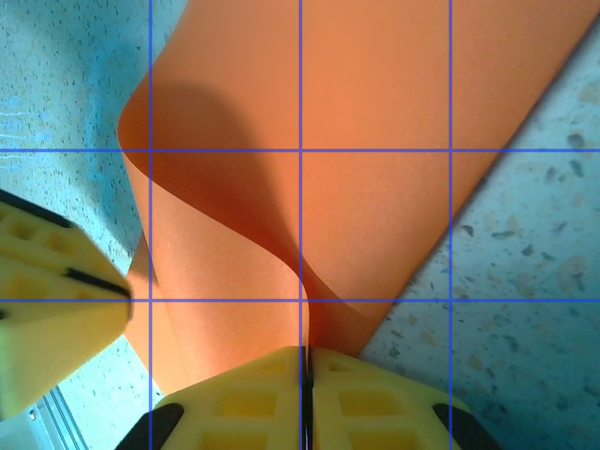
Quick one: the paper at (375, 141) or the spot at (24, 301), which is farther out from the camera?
The spot at (24, 301).
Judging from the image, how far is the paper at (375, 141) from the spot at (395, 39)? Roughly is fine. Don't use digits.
Two centimetres.
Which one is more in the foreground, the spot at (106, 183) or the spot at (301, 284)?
The spot at (301, 284).
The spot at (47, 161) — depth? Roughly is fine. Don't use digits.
Twenty-two centimetres.
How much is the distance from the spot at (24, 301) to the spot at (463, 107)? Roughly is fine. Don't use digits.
Twelve centimetres.
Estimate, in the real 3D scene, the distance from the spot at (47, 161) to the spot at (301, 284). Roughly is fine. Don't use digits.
Twenty-one centimetres.
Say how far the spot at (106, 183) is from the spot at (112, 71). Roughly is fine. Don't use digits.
Five centimetres.
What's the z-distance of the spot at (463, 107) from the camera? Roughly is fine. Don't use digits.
Six centimetres.
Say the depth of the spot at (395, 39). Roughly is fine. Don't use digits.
Seven centimetres.
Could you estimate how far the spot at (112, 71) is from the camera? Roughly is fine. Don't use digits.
Fifteen centimetres.
